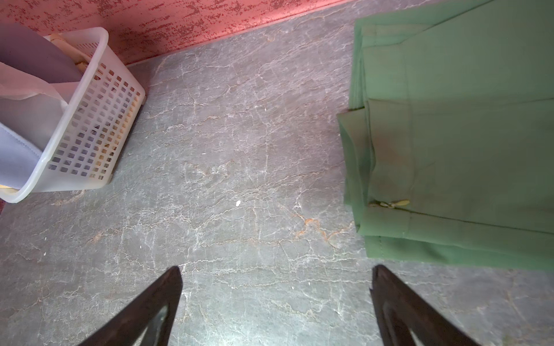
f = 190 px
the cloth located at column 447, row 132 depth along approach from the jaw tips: 104 millimeters
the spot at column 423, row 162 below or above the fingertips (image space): above
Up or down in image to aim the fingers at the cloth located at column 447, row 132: up
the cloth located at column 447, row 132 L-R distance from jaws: 151 millimeters to the right
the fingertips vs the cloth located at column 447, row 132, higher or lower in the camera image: lower
